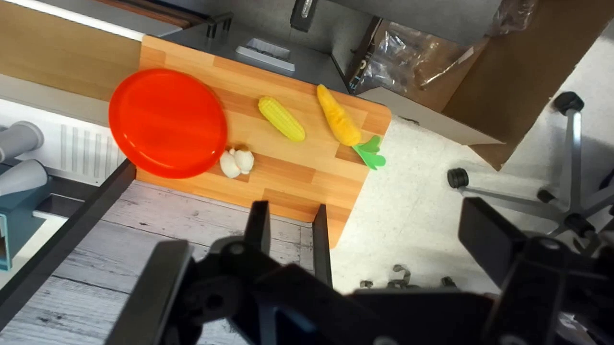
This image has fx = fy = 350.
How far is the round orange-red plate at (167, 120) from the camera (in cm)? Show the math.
Real size ≈ 17.8 cm
Edges: (109, 123), (226, 123)
Apparent size = 226 − 109 = 117 px
Depth = focal length × real size / apparent size = 350 × 17.8 / 117 = 53.2 cm
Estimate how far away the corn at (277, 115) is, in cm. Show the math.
Real size ≈ 9.1 cm
Edges: (260, 98), (303, 140)
Apparent size = √((303 − 260)² + (140 − 98)²) = 60 px
Depth = focal length × real size / apparent size = 350 × 9.1 / 60 = 53.1 cm
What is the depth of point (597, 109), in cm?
110.4
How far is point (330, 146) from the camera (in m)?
0.583
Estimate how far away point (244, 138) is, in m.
0.578
